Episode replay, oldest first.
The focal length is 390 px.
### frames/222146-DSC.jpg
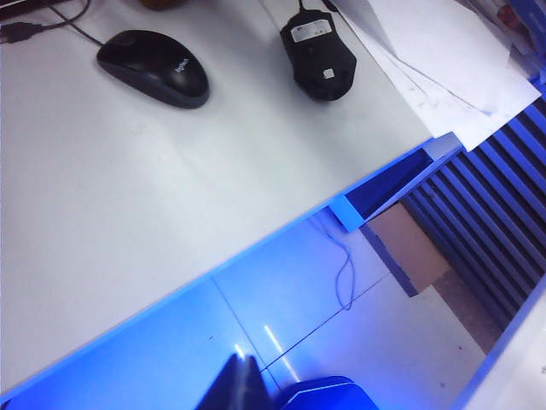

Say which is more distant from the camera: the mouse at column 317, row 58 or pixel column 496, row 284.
pixel column 496, row 284

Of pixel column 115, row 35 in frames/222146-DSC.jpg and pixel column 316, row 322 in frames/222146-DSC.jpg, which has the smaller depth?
pixel column 115, row 35 in frames/222146-DSC.jpg

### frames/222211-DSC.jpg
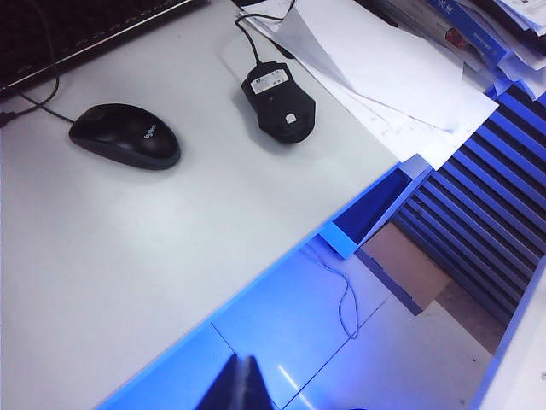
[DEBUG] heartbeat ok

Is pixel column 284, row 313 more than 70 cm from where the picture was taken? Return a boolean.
True

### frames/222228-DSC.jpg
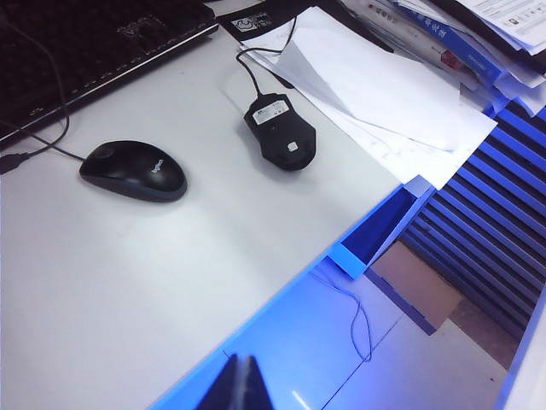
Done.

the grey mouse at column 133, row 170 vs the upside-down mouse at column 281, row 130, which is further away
upside-down mouse

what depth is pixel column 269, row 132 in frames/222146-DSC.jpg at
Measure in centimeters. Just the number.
40.9

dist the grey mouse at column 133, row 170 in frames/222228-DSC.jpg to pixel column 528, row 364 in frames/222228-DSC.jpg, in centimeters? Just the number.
44.1

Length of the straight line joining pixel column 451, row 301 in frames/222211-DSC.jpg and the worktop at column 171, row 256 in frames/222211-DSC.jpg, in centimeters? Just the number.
118.5

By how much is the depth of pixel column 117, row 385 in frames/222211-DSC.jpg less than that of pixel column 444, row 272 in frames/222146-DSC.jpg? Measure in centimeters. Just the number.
100.8

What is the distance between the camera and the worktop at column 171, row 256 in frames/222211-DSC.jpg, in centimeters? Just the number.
36.2

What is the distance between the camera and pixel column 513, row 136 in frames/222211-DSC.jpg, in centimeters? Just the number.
97.1

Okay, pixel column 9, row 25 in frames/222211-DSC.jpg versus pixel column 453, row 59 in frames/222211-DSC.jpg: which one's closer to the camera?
pixel column 9, row 25 in frames/222211-DSC.jpg

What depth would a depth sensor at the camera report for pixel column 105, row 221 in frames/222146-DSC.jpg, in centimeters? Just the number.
32.0

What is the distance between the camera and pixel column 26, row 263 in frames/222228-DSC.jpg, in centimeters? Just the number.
35.5

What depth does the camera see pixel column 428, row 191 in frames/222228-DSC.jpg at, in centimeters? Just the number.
100.8

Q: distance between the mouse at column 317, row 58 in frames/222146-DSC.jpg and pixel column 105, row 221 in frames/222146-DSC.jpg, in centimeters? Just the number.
27.5

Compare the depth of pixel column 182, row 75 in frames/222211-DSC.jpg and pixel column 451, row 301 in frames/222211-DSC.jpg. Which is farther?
pixel column 451, row 301 in frames/222211-DSC.jpg

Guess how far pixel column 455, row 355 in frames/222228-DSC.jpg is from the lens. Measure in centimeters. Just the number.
119.7

